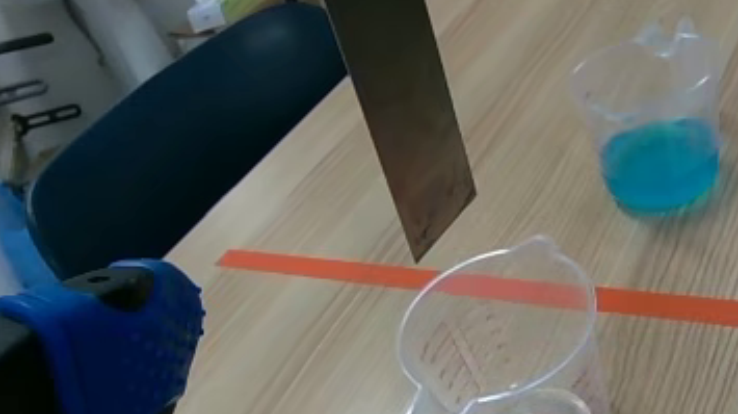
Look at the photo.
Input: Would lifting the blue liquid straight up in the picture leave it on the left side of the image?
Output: No
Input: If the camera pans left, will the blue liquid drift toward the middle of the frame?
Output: No
